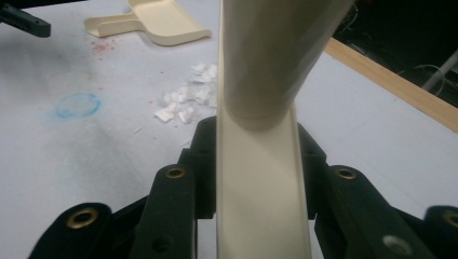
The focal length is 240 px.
What length does the handle at (117,24) have?
Answer: Roughly 9 centimetres
Which one is closer to the lens, the handle at (117,24) or the cream dustpan at (158,17), in this image?
Answer: The handle
